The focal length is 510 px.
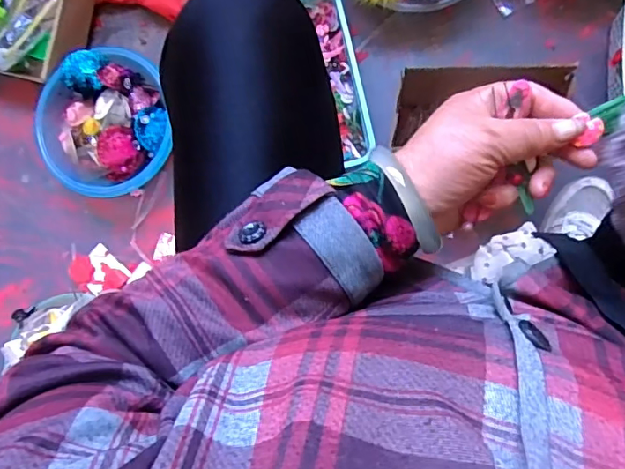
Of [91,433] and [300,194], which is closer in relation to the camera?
[91,433]

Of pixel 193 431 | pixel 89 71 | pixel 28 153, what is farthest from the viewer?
pixel 28 153

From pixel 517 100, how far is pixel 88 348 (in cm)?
28.5

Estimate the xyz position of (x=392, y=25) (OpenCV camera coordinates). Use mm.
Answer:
(123, -322, 816)

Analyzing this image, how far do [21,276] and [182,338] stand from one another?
0.739 m

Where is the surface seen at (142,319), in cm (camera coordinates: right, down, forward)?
(-9.5, 4.8, 28.1)

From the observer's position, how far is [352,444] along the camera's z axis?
166mm

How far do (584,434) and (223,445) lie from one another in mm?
128

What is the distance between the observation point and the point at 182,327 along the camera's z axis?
10.95 inches

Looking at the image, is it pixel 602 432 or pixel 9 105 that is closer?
pixel 602 432

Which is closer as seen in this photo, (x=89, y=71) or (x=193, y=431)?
(x=193, y=431)

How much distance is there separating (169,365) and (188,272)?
5.6cm

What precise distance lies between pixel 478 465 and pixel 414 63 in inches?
28.60

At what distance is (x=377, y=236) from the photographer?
30.0 centimetres

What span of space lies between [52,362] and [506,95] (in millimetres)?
295

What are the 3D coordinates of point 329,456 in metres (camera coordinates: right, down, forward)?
(0.005, 0.071, 0.159)

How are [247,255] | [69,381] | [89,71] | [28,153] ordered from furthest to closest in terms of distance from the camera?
1. [28,153]
2. [89,71]
3. [247,255]
4. [69,381]

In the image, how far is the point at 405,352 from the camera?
0.681 feet

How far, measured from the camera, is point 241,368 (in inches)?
8.61

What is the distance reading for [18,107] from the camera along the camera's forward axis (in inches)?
34.04

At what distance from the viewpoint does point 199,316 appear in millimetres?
281

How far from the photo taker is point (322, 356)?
0.680 feet

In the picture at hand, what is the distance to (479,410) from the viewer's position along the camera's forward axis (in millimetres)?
184
